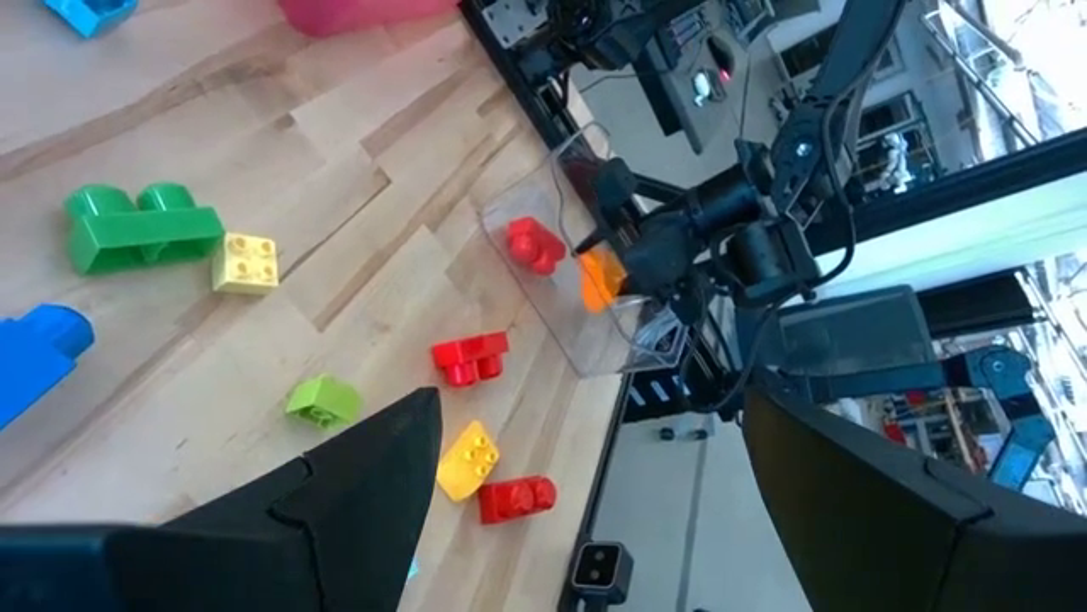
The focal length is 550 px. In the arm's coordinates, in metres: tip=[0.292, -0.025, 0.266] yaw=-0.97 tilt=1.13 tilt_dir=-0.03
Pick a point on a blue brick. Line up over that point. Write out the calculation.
Blue brick: at (46, 339)
Going straight down, the gripper lands at: (118, 514)
Offset right in the picture ≈ -0.057 m
Offset up in the picture ≈ 0.066 m
Picture right, in the arm's axes = (cos(yaw), sin(yaw)) = (cos(-0.97), sin(-0.97)) = (0.565, -0.825)
Picture up, in the arm's axes = (-sin(yaw), cos(yaw)) = (0.825, 0.565)
Move = offset right × picture right + offset up × picture up = -0.057 × (0.565, -0.825) + 0.066 × (0.825, 0.565) = (0.022, 0.084) m
Target = tip + move = (0.292, -0.025) + (0.022, 0.084) = (0.314, 0.059) m
Length of the move = √(0.022² + 0.084²) = 0.087 m
Already lined up (within 0.02 m)? 0.087 ≥ 0.02, so no
